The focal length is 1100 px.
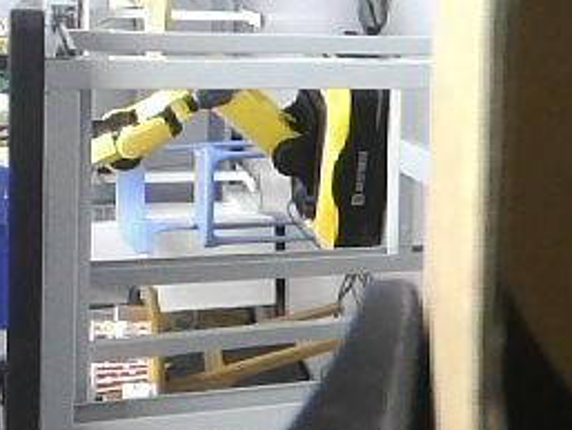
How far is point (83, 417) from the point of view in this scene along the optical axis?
1782mm

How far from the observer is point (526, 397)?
9.1 cm

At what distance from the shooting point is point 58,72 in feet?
5.164

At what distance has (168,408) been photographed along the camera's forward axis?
1.841m

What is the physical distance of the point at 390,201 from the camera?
3.051m

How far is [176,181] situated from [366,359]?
15.795 ft

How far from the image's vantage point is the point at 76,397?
1.719 metres

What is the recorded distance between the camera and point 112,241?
4.568 metres

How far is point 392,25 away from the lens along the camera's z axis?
3.215m

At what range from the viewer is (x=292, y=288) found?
4264mm

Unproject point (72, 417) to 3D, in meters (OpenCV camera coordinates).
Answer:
(-0.307, 0.291, 1.738)

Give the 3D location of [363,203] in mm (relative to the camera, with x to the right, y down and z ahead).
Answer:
(231, -32, 3302)

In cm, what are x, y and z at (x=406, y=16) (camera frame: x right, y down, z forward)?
(33.9, -56.5, 310.3)
